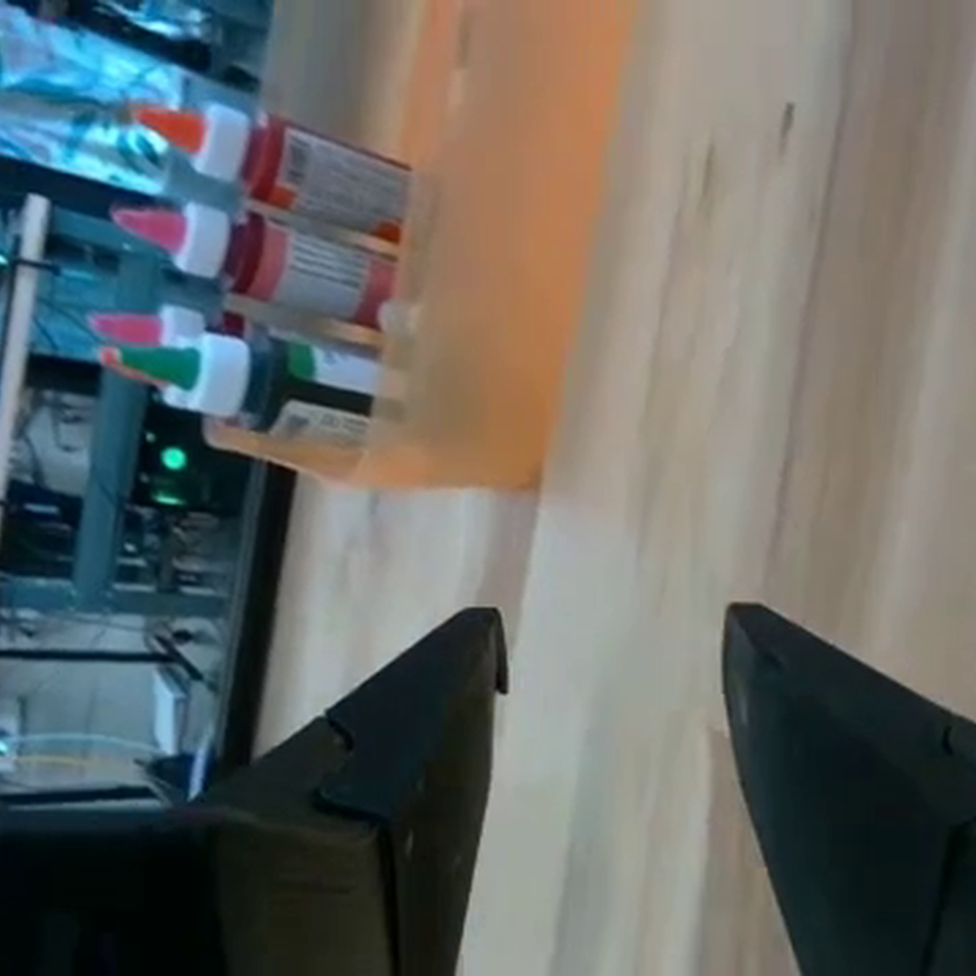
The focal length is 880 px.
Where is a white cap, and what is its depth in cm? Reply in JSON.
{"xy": [218, 158], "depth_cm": 33.9}
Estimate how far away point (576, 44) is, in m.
0.278
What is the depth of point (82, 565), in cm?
258.2
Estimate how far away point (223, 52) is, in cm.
338.5
